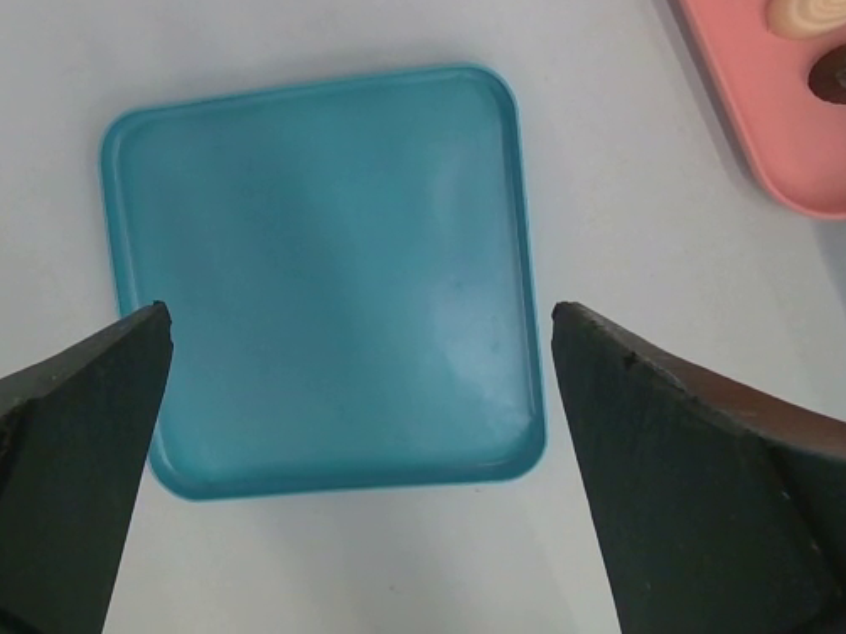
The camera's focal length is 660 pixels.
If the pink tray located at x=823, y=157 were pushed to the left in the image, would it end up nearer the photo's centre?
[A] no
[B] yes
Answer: B
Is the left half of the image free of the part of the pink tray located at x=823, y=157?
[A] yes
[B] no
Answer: A
